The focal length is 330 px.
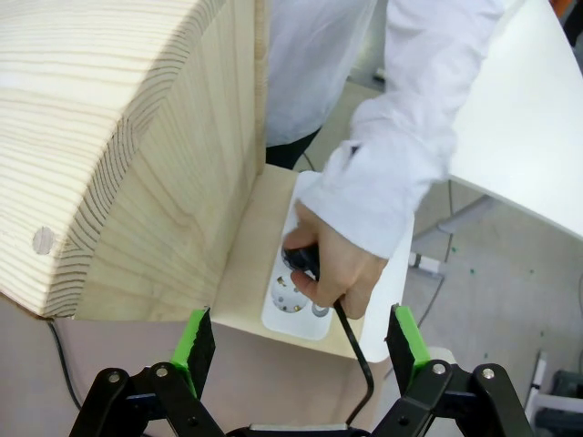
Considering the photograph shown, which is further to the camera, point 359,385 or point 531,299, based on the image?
point 531,299

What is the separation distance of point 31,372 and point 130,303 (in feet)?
1.370

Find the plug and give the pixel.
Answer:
(301,259)

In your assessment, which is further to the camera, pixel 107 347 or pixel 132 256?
pixel 107 347

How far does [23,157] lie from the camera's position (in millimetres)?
80

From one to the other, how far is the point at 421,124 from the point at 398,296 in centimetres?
21.0

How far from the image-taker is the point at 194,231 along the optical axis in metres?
0.203

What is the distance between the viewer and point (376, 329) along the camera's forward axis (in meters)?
0.355

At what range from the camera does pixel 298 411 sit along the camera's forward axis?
0.370 meters

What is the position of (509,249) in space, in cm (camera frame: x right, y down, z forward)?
(110.2, 12.2, 141.9)

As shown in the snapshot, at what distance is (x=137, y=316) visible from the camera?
0.140m

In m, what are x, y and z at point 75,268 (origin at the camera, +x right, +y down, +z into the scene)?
(-0.064, 0.012, 0.082)

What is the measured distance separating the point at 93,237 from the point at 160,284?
0.081 meters

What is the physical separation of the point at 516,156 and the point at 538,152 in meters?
0.082

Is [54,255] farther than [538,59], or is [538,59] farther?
[538,59]

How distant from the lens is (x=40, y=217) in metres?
0.075

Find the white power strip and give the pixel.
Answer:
(296,305)

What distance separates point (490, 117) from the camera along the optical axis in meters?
0.541

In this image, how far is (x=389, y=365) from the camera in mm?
396
